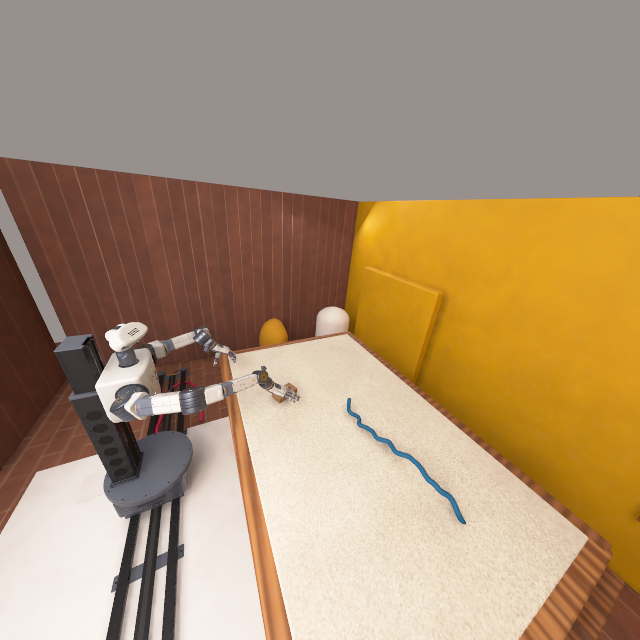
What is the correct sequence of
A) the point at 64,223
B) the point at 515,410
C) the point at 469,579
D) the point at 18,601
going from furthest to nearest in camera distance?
the point at 64,223, the point at 515,410, the point at 18,601, the point at 469,579

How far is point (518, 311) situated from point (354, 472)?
1.53 metres

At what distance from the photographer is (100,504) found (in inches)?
55.95

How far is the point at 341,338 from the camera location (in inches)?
82.64

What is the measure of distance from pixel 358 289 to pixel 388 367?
1.63 metres

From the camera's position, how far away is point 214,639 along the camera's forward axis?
1.01 m

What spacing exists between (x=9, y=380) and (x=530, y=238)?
12.562 feet

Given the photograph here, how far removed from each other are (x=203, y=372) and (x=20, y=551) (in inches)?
61.76

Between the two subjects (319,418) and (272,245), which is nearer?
(319,418)

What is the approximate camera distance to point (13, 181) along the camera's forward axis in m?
1.66

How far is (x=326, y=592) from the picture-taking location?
2.220ft

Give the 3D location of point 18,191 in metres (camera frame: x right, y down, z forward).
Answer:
(-2.245, -0.957, 1.691)

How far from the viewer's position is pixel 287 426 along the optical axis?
119.1cm

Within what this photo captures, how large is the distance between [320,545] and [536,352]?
5.594ft

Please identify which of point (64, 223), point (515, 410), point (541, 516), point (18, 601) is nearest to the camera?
point (541, 516)

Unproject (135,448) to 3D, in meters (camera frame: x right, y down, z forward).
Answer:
(-1.123, 0.782, 1.382)

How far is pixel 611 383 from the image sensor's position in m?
1.24

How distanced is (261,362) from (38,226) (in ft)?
6.88

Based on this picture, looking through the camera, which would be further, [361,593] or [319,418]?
[319,418]

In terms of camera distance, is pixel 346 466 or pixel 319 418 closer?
pixel 346 466

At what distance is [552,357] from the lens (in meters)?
1.44

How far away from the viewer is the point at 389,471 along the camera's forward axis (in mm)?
1018

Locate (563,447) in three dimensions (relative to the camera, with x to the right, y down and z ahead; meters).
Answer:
(1.551, 0.812, 1.446)
